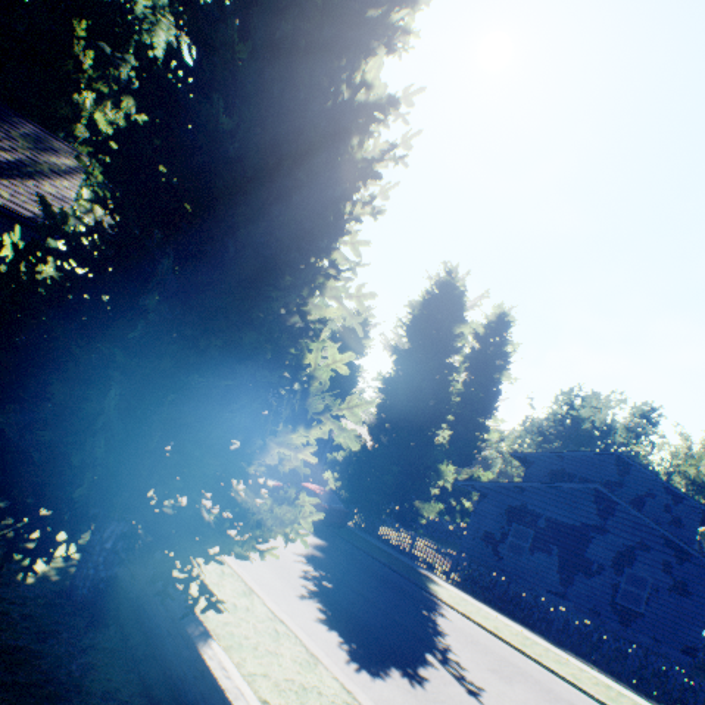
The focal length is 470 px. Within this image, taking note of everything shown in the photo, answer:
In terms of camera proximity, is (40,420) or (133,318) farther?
(133,318)

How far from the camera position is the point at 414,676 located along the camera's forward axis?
9319 mm

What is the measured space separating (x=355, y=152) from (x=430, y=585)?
1648 cm

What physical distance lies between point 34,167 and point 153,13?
16276 mm

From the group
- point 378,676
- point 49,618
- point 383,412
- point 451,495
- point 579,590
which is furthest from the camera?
point 451,495

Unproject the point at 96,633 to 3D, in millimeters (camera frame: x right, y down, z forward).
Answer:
(-3823, 4197, 6522)

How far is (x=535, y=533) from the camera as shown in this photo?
22952mm

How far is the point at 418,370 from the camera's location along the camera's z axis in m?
26.8

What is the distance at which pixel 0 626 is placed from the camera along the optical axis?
19.2 ft

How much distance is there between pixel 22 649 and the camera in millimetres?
5565

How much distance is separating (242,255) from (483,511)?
2127cm

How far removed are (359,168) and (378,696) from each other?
931 centimetres

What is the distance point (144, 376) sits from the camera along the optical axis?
267 inches

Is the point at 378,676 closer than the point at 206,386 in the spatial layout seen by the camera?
No

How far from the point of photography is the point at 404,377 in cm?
2554

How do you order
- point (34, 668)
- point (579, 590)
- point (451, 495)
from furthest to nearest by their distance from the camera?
point (451, 495) > point (579, 590) > point (34, 668)

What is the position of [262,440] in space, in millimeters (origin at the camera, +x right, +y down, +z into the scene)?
(-1426, 1413, 7268)

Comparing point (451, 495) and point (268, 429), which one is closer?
point (268, 429)

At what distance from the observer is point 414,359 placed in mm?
26660

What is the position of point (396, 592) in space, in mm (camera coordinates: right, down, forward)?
(1482, 8194, 15417)

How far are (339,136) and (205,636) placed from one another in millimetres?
7721

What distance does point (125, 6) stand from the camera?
25952 mm

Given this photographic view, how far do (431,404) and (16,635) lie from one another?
2275 centimetres
